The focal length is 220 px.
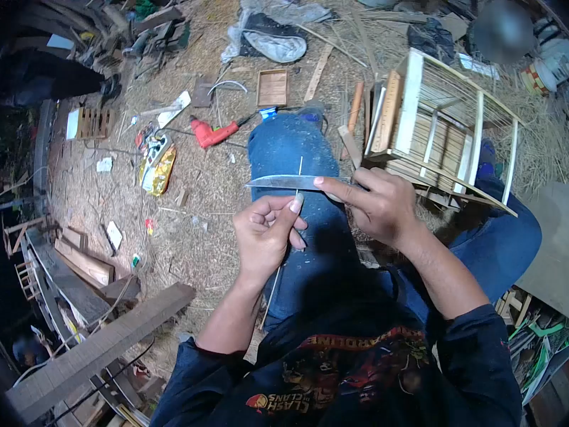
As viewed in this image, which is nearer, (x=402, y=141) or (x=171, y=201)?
(x=402, y=141)

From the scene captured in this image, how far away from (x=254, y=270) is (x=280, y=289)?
0.129 meters

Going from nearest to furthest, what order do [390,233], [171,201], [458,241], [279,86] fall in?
1. [390,233]
2. [458,241]
3. [279,86]
4. [171,201]

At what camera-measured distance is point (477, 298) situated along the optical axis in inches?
8.74

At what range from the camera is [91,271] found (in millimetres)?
1127

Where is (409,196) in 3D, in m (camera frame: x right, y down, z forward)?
(0.164, -0.024, 0.256)

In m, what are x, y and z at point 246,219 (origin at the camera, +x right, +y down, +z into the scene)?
(-0.047, 0.007, 0.271)

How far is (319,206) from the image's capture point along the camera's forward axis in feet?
1.032

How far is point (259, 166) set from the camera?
311 mm

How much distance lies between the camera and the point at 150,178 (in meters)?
0.982

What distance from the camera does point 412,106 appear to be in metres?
0.280

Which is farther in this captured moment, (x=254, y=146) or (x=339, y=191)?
(x=254, y=146)

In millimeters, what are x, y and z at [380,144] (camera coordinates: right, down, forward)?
(189, -139, 392)

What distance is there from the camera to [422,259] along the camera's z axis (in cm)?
25.8

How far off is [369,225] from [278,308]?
0.859 feet

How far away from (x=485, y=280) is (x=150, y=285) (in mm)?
1437

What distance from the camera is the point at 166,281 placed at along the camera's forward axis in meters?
1.025

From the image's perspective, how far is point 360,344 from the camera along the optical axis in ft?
0.909

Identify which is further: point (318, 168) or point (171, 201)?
point (171, 201)

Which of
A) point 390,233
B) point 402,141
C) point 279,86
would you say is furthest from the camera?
point 279,86

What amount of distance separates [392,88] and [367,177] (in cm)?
26.7

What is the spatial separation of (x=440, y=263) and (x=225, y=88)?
0.948 metres

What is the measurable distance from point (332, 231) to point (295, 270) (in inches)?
3.48
